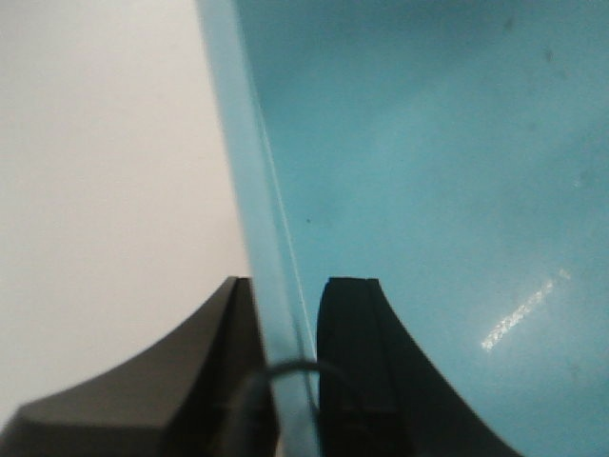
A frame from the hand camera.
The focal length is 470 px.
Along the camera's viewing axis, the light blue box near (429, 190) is 19 centimetres out.
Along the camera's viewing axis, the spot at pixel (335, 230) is 20 centimetres out.
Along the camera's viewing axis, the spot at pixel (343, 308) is 10 centimetres out.
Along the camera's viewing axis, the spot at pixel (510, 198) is 19 centimetres out.
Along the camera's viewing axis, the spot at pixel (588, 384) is 18 centimetres out.
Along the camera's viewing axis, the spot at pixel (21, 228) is 24 centimetres out.
